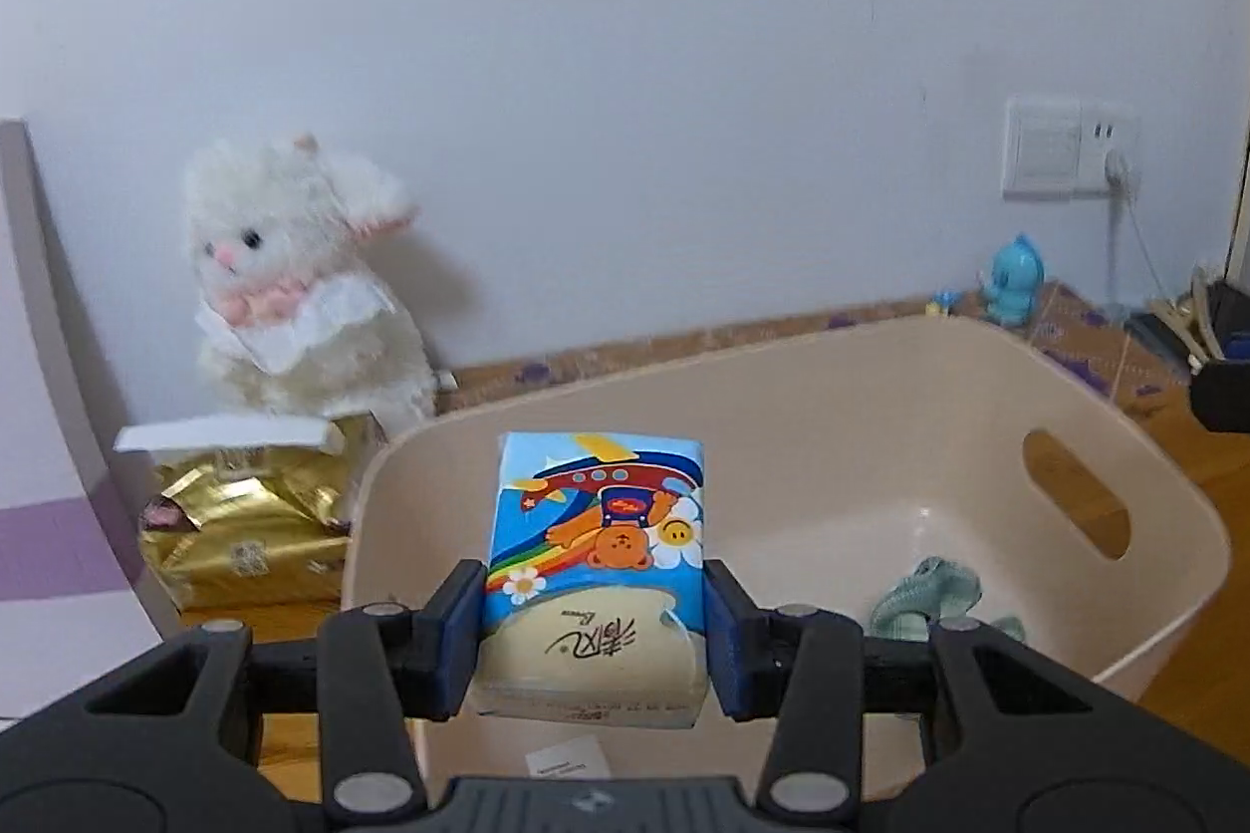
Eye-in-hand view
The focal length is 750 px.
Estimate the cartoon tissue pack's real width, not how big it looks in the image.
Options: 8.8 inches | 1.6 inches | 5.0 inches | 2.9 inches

1.6 inches

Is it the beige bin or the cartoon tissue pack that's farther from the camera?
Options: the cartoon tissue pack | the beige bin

the beige bin

